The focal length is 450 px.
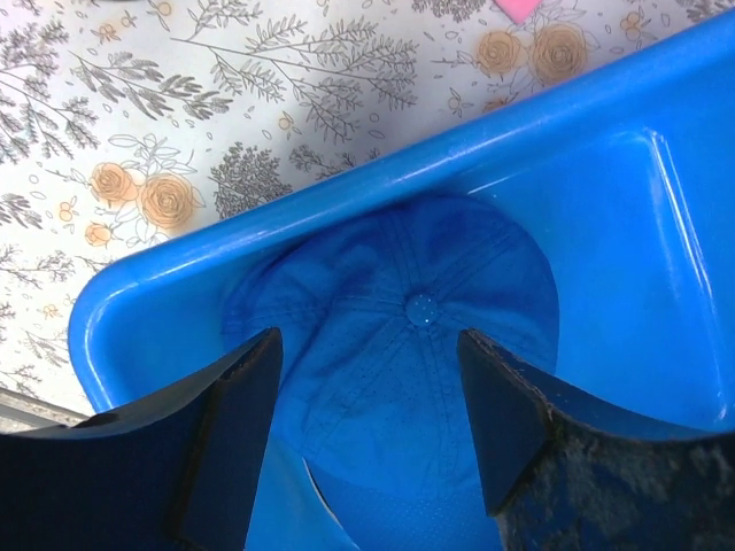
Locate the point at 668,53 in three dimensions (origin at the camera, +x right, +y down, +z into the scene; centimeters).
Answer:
(12.4, -9.5, 18.5)

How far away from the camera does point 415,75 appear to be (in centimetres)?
30.5

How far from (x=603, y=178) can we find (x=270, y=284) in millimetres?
240

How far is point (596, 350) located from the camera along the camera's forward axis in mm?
336

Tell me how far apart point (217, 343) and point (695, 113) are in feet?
1.079

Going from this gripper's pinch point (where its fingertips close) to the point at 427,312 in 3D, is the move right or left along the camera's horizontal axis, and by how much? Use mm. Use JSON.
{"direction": "right", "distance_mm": 28}

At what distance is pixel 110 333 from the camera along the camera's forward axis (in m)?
0.210

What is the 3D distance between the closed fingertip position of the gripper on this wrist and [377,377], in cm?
8.0

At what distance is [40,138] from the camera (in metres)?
0.312

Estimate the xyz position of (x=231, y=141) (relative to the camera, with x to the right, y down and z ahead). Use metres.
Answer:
(-0.098, -0.097, 0.313)

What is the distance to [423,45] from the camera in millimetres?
301

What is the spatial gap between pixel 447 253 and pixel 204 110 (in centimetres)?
20.1

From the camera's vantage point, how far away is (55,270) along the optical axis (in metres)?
0.329

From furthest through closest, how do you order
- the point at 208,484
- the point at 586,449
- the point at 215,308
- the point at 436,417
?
1. the point at 215,308
2. the point at 436,417
3. the point at 208,484
4. the point at 586,449

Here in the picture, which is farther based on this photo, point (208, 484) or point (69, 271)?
point (69, 271)

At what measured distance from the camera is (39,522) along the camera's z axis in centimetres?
4.8

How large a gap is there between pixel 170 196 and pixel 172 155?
0.029 metres

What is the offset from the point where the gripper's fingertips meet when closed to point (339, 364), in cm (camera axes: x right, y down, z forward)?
(-1.6, 2.4, 7.9)

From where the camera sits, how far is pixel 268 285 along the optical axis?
257mm

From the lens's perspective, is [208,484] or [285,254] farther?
[285,254]

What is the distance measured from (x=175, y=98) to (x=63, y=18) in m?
0.087

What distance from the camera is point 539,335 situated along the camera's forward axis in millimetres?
236

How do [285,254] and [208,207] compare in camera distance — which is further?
[208,207]

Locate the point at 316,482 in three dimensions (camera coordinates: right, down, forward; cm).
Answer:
(-3.9, 14.4, 31.8)

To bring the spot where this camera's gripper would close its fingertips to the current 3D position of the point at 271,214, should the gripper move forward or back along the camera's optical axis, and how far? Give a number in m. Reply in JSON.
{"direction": "forward", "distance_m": 0.045}

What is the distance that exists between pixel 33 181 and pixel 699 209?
1.529ft

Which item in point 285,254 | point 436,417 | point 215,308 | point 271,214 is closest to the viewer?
point 271,214
